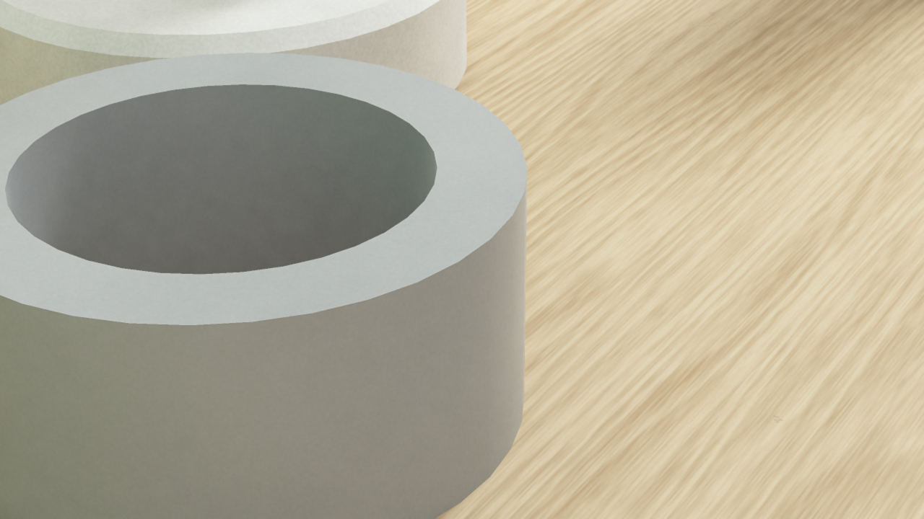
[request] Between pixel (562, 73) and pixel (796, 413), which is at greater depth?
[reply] pixel (562, 73)
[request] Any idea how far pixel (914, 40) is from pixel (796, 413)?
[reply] 19.2cm
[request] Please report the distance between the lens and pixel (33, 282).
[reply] 30.7cm
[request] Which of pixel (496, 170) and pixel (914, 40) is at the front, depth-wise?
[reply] pixel (496, 170)
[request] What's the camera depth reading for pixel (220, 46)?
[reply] 43.2cm
